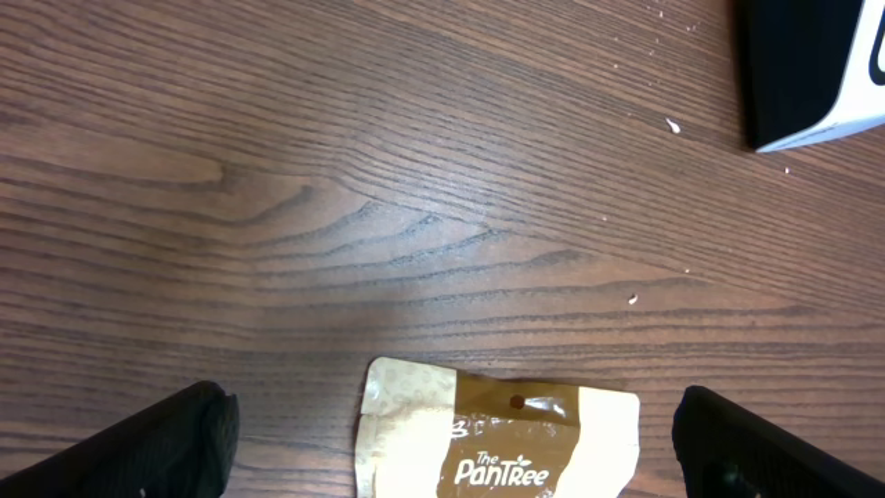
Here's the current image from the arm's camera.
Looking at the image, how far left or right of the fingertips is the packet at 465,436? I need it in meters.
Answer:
0.011 meters to the right
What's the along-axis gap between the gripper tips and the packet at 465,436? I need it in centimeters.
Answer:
8.3 centimeters
